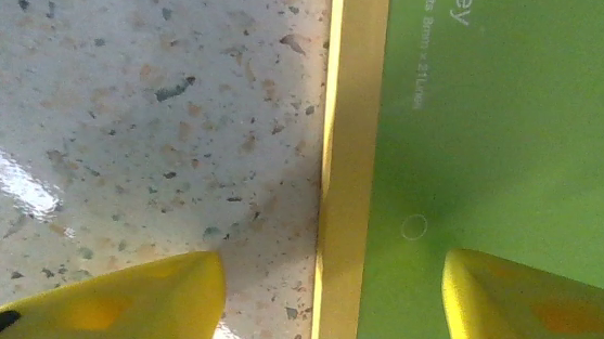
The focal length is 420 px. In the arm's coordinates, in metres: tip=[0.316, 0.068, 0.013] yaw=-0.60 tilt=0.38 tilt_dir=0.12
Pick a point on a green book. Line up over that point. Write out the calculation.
Green book: pixel (518, 73)
Going straight down, the gripper lands at: (328, 269)
Offset right in the image ≈ 0.044 m
Offset up in the image ≈ 0.042 m
Image right, in the arm's axes = (cos(yaw), sin(yaw)) = (cos(-0.60), sin(-0.60)) = (0.825, -0.565)
Image up, in the arm's axes = (-sin(yaw), cos(yaw)) = (0.565, 0.825)
Move = offset right × image right + offset up × image up = 0.044 × (0.825, -0.565) + 0.042 × (0.565, 0.825) = (0.060, 0.010) m
Goal = tip + move = (0.316, 0.068) + (0.060, 0.010) = (0.376, 0.078) m
Distance to move = √(0.060² + 0.010²) = 0.061 m
Lined up to begin with (within 0.02 m)? 0.061 ≥ 0.02, so no
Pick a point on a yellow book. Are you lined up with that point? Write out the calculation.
Yellow book: pixel (356, 73)
Going straight down, the gripper lands at: (328, 269)
Offset right in the image ≈ 0.005 m
Offset up in the image ≈ 0.044 m
Image right, in the arm's axes = (cos(yaw), sin(yaw)) = (cos(-0.60), sin(-0.60)) = (0.825, -0.565)
Image up, in the arm's axes = (-sin(yaw), cos(yaw)) = (0.565, 0.825)
Move = offset right × image right + offset up × image up = 0.005 × (0.825, -0.565) + 0.044 × (0.565, 0.825) = (0.029, 0.033) m
Goal = tip + move = (0.316, 0.068) + (0.029, 0.033) = (0.345, 0.101) m
Distance to move = √(0.029² + 0.033²) = 0.044 m
Lined up (within 0.02 m)? 0.044 ≥ 0.02, so no
